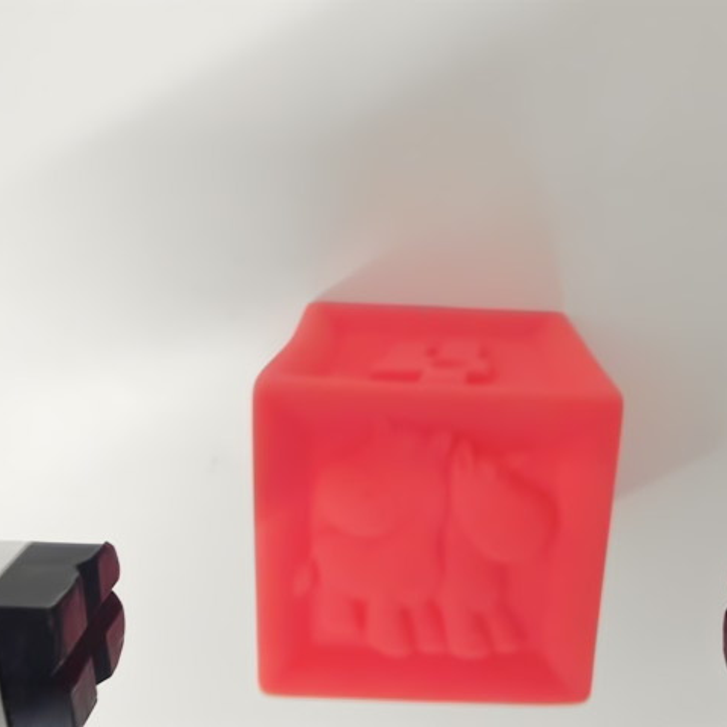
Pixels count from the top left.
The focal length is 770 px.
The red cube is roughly 5 cm across.
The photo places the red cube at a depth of 11 cm.
